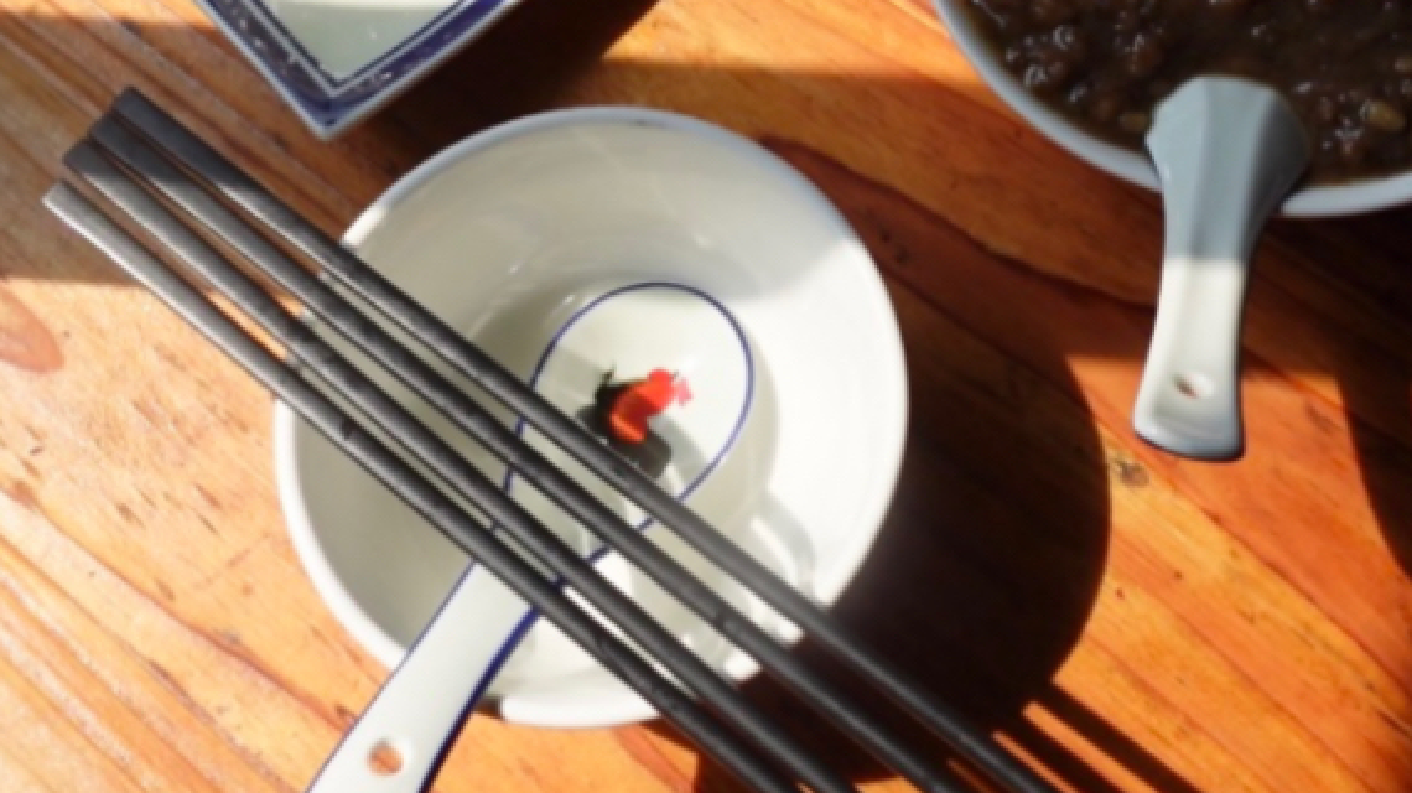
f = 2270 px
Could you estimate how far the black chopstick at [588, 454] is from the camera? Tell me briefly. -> Estimated at 34.9 cm.
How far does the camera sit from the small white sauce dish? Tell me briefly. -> Roughly 43.3 cm from the viewpoint.
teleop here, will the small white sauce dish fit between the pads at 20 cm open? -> Yes.
